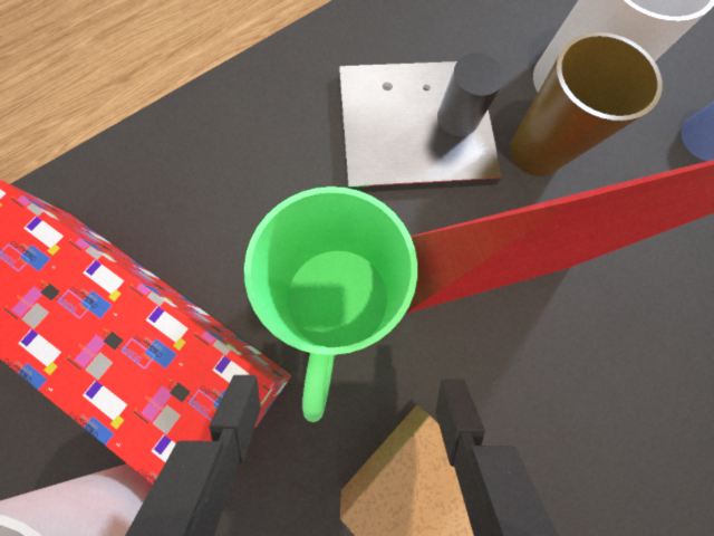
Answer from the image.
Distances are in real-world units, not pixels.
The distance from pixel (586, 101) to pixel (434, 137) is 12 cm.
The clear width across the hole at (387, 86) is 1 cm.
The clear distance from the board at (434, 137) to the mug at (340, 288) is 5 cm.
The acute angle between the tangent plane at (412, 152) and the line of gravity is 90 degrees.
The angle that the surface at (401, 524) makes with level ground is 0 degrees.
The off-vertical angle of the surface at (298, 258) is 0 degrees.
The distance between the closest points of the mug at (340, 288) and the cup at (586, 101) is 15 cm.
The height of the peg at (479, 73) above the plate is 5 cm.
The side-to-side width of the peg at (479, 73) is 4 cm.
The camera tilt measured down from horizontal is 76 degrees.
